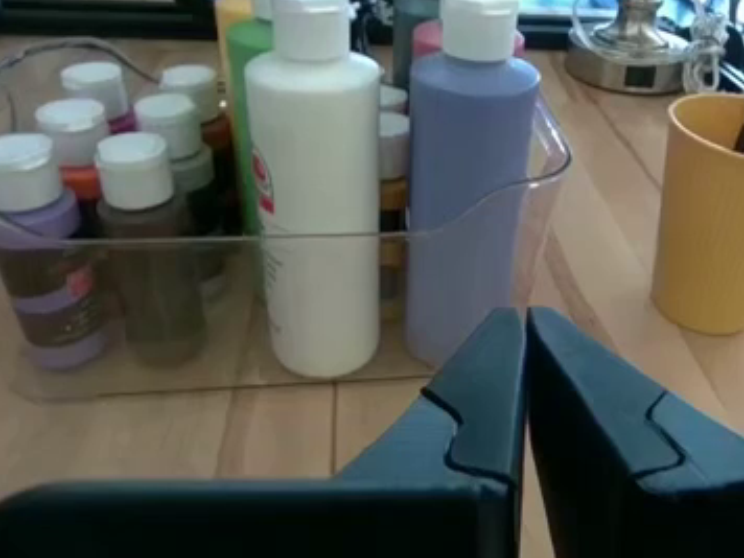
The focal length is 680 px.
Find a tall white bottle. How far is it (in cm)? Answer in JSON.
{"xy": [312, 82], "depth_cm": 22.9}
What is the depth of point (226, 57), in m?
0.296
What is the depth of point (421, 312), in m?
0.288
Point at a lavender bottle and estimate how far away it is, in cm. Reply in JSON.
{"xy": [473, 84], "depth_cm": 24.3}
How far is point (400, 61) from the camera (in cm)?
34.6
